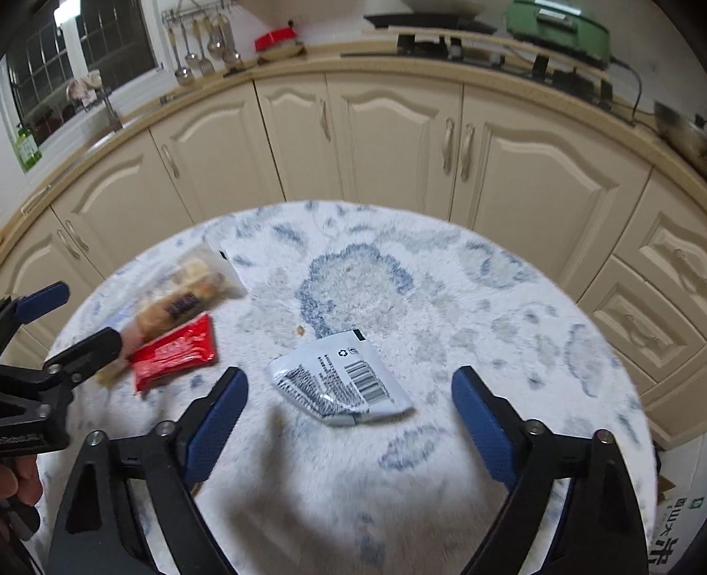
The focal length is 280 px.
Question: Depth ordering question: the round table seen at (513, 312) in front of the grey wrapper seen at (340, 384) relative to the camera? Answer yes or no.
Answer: No

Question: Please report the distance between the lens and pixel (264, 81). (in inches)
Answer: 29.9 in

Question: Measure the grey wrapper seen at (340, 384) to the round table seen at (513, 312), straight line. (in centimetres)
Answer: 11.4 cm

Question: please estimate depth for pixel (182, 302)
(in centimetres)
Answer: 16.4 cm

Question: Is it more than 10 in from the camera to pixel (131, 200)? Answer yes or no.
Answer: Yes

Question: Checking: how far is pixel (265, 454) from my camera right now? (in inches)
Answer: 4.7 in

